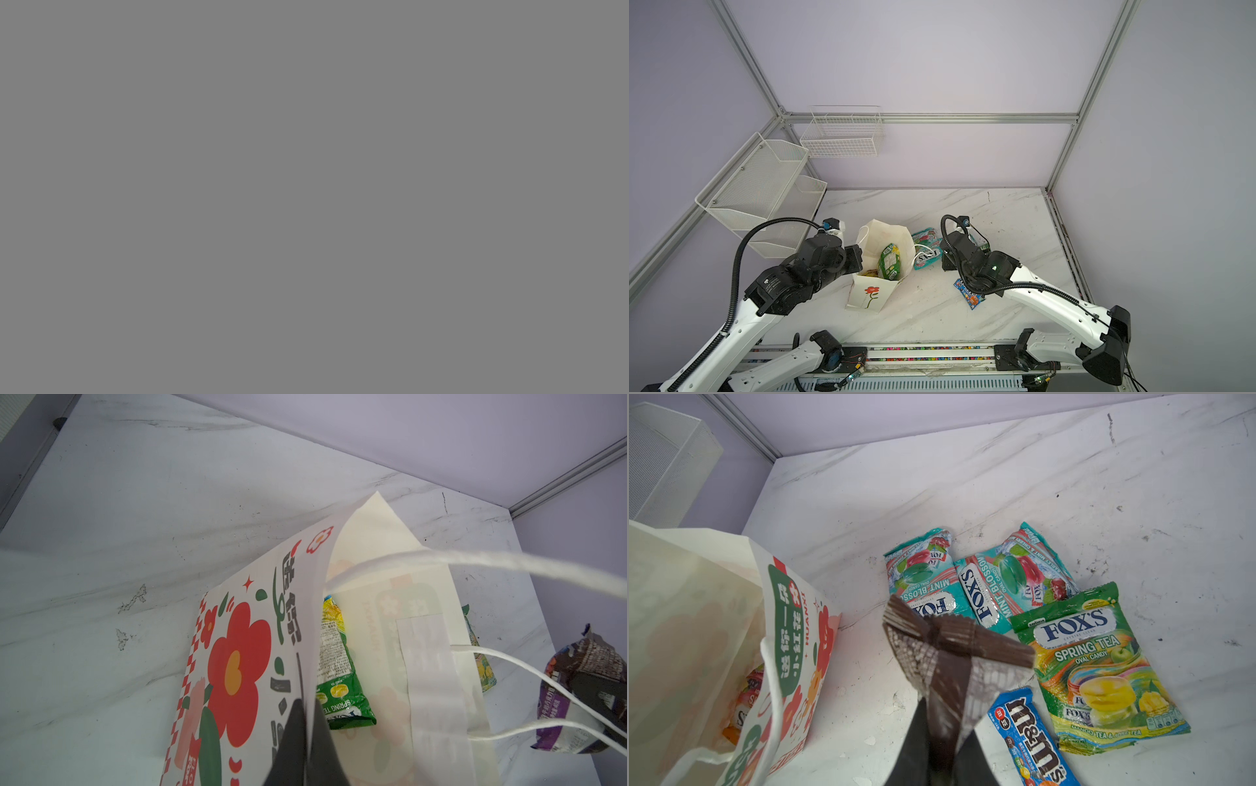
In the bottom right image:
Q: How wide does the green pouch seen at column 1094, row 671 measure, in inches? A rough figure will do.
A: 5
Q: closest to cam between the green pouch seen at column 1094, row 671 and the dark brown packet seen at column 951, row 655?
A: dark brown packet
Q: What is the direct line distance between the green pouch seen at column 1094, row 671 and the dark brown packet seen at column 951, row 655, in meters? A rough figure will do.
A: 0.25
